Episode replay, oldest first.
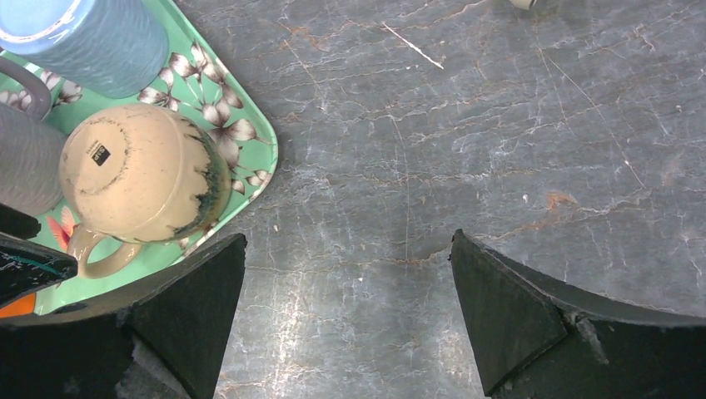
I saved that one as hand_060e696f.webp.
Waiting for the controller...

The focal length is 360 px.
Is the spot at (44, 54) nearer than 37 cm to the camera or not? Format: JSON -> {"result": true}
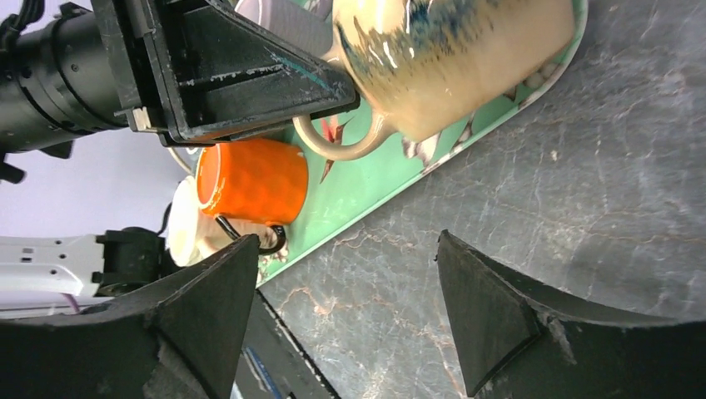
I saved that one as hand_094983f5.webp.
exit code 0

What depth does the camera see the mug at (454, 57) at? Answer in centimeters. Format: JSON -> {"result_cm": 13.8}
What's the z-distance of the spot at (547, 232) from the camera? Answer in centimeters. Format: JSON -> {"result_cm": 18.5}
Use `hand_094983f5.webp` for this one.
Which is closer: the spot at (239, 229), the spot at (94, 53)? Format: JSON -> {"result": "spot at (94, 53)"}
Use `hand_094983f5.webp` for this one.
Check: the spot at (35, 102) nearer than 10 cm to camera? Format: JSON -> {"result": false}
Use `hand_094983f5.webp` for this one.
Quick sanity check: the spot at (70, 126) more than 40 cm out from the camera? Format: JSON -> {"result": false}
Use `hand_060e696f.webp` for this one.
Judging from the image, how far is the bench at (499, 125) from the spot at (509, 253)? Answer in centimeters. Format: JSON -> {"result_cm": 9.6}
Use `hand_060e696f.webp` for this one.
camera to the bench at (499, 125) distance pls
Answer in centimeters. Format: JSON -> {"result_cm": 27.2}
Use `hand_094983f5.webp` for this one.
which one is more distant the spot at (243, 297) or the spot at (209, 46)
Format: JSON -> {"result": "spot at (209, 46)"}
